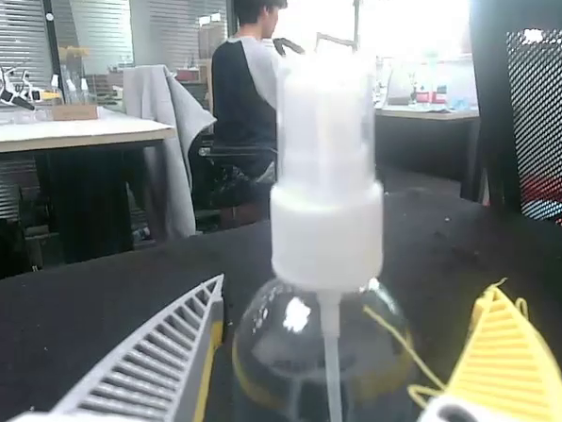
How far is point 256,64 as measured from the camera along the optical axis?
162.8 cm

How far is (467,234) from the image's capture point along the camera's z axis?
40.0 cm

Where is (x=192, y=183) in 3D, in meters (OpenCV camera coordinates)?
(-0.361, -0.112, 1.750)

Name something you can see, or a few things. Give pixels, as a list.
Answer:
- capped spray bottle [325, 224]

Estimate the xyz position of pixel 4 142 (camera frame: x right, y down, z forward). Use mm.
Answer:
(-686, -171, 1056)

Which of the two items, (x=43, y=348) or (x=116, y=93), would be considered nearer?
(x=43, y=348)

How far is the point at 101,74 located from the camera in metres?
2.534

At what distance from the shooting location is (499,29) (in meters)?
0.392

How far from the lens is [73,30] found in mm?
2400

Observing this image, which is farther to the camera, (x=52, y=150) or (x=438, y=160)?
(x=438, y=160)

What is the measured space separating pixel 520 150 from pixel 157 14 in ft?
9.009

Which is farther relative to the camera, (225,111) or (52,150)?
(225,111)

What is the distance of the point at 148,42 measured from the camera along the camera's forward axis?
2685mm

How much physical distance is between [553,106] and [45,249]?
5.310 ft

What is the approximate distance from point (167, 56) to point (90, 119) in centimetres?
146.2

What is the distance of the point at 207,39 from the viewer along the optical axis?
114.26 inches

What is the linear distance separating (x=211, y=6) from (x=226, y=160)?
68.27 inches

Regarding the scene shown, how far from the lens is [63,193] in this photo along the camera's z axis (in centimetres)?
130.1
